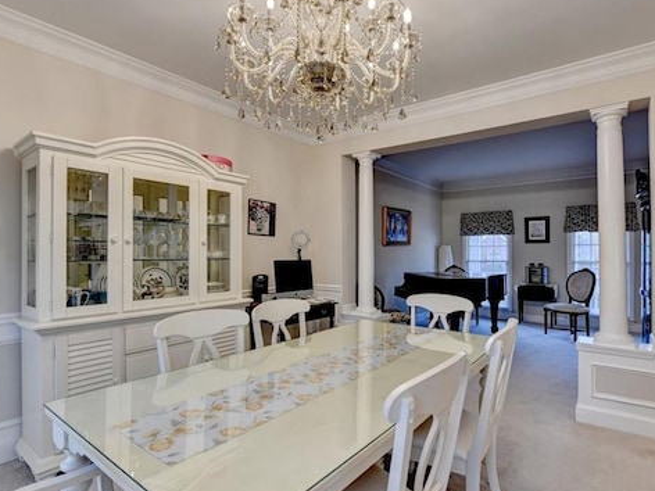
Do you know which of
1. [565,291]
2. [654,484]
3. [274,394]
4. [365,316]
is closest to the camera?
[274,394]

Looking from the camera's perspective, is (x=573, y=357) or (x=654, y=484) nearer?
(x=654, y=484)

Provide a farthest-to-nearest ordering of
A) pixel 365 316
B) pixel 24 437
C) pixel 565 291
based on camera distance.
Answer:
pixel 565 291, pixel 365 316, pixel 24 437

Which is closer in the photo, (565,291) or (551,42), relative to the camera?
(551,42)

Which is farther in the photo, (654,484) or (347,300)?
(347,300)

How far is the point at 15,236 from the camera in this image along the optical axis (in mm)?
2496

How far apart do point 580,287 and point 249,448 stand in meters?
5.92

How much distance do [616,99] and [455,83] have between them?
116 cm

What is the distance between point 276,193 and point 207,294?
1.46 m

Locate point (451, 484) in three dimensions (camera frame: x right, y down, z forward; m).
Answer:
(0.67, 1.27, 2.01)

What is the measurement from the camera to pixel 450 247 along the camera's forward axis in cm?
735

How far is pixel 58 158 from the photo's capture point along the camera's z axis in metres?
2.25

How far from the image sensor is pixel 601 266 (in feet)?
8.84

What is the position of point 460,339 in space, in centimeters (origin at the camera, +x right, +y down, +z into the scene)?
(78, 55, 221)

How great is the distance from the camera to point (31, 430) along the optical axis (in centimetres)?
230

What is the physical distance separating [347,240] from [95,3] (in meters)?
2.76

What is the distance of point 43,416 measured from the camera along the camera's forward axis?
2.19 m

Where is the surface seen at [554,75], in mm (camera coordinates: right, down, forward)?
(1750, -1306, 2817)

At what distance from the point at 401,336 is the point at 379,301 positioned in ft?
9.62

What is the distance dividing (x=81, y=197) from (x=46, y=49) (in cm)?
102

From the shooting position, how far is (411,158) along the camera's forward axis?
556 centimetres

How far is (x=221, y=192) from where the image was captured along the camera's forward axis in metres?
3.06

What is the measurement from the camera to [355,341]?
2203 millimetres
